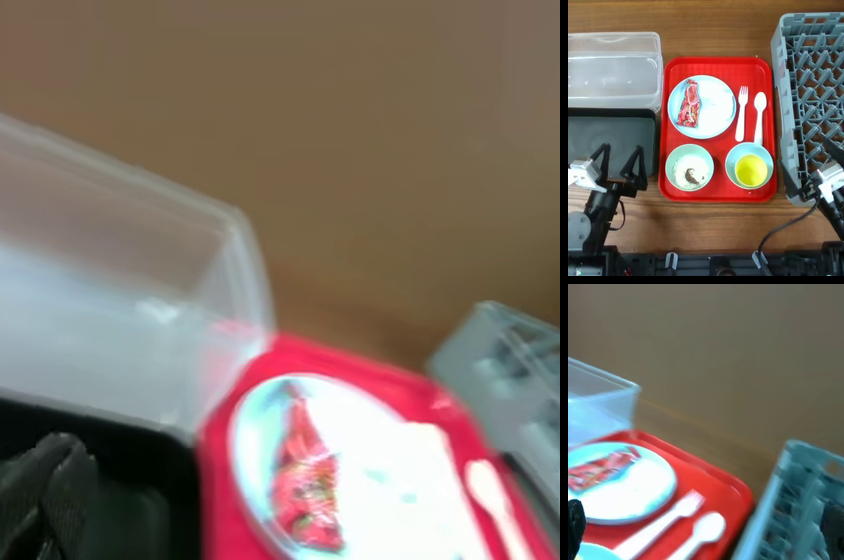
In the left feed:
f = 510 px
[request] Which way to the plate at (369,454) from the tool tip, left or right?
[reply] Right, that's it.
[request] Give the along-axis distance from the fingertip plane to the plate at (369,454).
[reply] The plate at (369,454) is 236 mm ahead.
